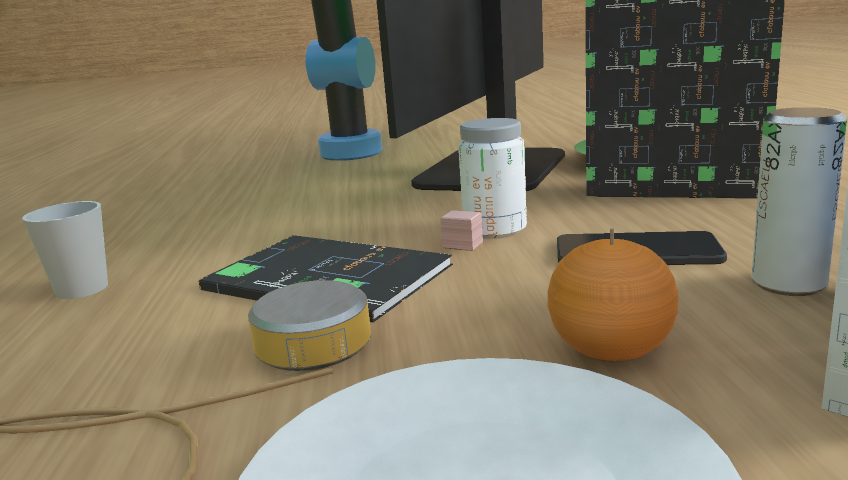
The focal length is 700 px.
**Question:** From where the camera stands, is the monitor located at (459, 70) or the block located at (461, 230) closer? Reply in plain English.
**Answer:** It looks like the block is nearer.

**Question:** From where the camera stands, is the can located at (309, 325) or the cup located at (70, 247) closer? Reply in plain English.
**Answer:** It looks like the can is nearer.

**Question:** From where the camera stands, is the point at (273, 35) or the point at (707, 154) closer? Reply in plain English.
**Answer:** It looks like the point at (707, 154) is nearer.

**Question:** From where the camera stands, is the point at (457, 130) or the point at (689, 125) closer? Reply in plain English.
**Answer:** It looks like the point at (689, 125) is nearer.

